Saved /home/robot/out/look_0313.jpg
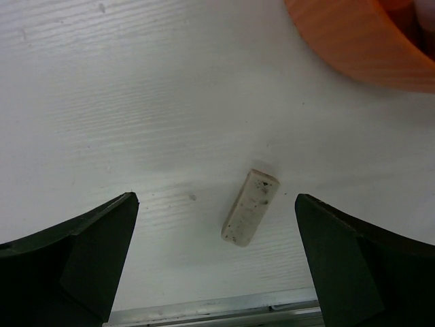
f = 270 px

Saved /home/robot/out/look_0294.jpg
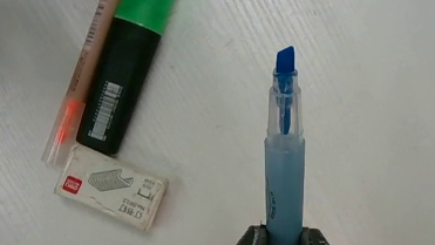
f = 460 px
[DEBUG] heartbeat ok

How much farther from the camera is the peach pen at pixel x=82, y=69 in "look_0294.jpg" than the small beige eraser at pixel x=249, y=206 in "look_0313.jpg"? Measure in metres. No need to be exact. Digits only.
0.08
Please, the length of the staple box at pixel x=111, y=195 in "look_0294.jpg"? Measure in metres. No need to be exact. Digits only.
0.05
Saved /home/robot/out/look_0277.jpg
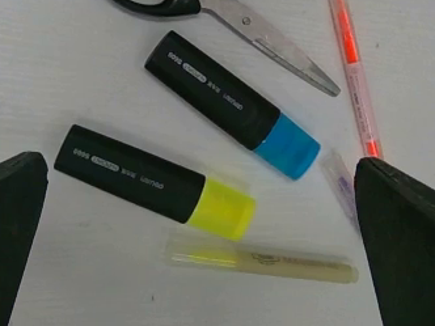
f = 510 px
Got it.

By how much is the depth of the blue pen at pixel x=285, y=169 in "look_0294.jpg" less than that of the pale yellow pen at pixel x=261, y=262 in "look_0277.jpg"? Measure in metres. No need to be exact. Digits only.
0.16
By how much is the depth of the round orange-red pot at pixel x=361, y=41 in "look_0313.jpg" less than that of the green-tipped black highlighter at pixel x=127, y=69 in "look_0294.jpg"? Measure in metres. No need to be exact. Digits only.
0.16
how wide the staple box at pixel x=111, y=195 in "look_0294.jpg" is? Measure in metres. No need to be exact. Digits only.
0.03
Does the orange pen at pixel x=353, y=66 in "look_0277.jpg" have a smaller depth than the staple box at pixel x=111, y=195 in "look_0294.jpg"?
No.
